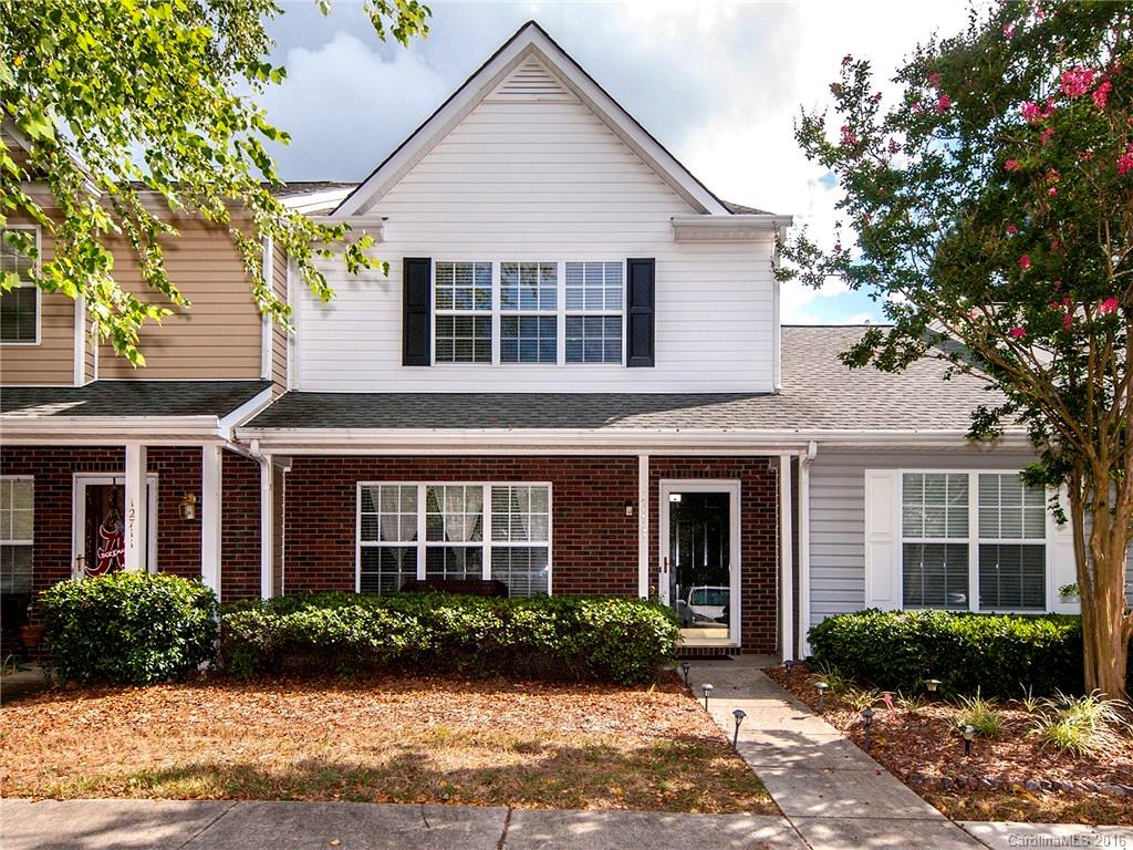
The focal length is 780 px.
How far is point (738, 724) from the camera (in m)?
5.792
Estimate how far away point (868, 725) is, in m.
5.763
